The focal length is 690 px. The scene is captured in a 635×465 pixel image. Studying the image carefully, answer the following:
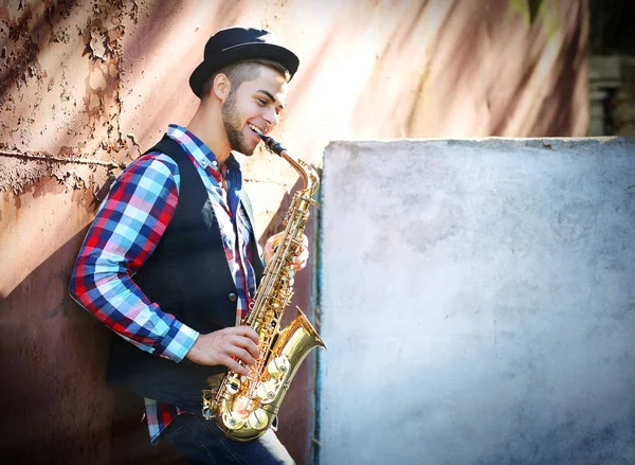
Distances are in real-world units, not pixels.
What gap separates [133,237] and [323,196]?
162 centimetres

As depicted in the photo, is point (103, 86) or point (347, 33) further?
point (347, 33)

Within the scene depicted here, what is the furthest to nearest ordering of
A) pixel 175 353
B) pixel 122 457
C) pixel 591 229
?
pixel 591 229, pixel 122 457, pixel 175 353

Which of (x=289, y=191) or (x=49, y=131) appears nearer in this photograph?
(x=49, y=131)

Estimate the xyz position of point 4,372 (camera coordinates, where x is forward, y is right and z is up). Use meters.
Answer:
(2.24, -1.01, -0.45)

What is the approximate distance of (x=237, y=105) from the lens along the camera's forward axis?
2.67m

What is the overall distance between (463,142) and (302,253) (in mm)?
1251

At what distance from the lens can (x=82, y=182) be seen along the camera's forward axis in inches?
98.3

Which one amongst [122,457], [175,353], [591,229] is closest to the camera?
[175,353]

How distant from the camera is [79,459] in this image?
253cm

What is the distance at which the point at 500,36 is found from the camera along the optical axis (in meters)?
6.14

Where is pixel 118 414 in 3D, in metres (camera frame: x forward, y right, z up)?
(2.67, -0.77, -0.70)

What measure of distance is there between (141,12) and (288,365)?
1.53 m

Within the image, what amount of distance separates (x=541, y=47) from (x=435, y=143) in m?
3.64

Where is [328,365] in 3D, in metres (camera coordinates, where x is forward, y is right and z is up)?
(3.75, 0.06, -0.72)

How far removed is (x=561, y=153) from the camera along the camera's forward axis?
3650 mm

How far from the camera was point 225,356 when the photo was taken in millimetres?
2346

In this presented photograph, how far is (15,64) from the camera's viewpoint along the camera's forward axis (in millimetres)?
2221

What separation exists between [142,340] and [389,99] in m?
2.98

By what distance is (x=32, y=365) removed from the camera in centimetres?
233

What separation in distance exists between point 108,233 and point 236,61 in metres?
0.88

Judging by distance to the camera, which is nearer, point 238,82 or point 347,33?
point 238,82

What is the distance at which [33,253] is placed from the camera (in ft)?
7.61
